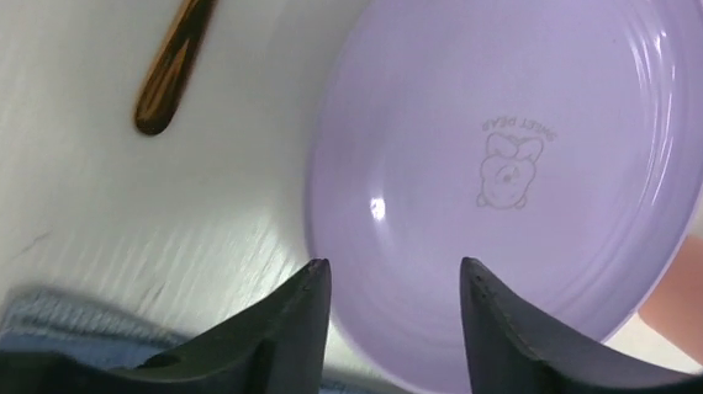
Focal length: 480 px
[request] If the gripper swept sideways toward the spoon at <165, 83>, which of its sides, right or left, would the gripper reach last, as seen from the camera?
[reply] left
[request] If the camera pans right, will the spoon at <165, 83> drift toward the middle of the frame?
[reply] no
